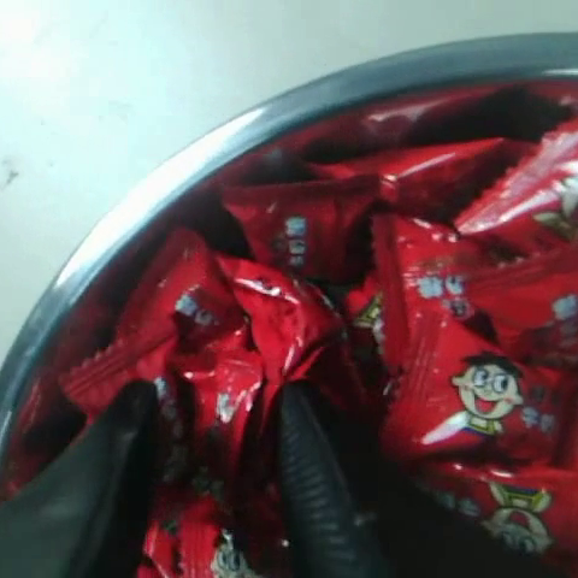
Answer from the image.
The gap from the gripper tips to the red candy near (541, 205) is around 7 centimeters.
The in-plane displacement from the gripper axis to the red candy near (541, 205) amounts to 6 centimeters right and 4 centimeters up.
